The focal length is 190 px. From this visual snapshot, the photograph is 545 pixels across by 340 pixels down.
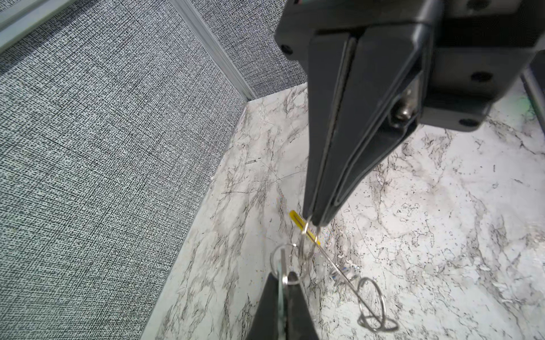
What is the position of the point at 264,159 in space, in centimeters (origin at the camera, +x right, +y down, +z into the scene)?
(-4.7, -4.2, 55.0)

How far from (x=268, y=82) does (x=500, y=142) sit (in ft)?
2.225

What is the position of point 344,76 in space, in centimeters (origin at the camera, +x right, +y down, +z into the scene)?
(2.6, -3.8, 7.8)

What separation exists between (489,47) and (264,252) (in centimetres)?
39.9

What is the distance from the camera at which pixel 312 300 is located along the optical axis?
31.1 centimetres

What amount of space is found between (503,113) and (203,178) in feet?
2.369

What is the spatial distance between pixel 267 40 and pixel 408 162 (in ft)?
1.836

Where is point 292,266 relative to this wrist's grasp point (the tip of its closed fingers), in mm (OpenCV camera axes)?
(22, 109, 260)

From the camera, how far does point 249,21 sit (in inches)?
23.45

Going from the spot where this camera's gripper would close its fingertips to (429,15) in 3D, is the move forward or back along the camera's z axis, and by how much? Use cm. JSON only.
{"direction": "back", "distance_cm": 3.3}

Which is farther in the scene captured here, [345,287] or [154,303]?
[154,303]

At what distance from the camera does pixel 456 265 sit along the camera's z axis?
24.6 cm

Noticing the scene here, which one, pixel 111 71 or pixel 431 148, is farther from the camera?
pixel 111 71

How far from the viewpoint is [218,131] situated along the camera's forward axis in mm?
713

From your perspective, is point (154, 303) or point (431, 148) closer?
point (431, 148)

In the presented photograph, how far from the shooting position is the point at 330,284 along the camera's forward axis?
30.9 centimetres

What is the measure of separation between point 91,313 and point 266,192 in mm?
460

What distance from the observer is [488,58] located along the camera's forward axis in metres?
0.071

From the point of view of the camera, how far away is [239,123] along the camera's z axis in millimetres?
732

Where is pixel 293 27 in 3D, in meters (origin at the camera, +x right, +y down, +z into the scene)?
(0.006, -0.066, 0.091)

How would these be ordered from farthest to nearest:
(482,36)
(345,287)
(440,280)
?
(345,287) > (440,280) > (482,36)

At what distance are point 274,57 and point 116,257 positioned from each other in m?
0.718

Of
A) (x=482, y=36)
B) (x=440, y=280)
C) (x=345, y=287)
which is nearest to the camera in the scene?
(x=482, y=36)

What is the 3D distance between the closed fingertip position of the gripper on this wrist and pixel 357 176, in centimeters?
6.6

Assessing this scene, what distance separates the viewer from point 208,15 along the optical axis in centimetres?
61.4

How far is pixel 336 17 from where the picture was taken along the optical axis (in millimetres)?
78

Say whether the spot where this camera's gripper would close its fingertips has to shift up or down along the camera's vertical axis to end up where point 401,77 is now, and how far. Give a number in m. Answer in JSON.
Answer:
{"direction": "up", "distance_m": 0.082}
